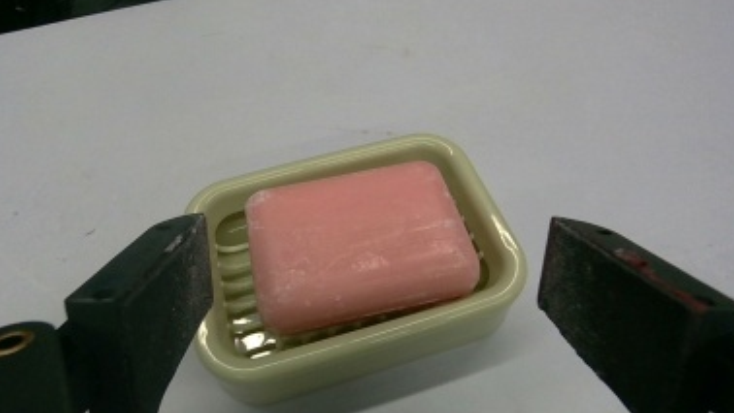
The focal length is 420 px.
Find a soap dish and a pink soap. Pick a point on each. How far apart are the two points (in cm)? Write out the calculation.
Soap dish: pixel (268, 367), depth ≈ 13.6 cm
Pink soap: pixel (364, 253), depth ≈ 14.3 cm
Offset in the image plane ≈ 4.8 cm
Depth offset = 14.3 − 13.6 = 0.7 cm
Straight-line distance = √(offset in the image plane² + depth offset²) = √(4.8² + 0.7²) = 4.9 cm
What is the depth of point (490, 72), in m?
0.255
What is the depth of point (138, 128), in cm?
23.9
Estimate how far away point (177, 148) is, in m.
0.231
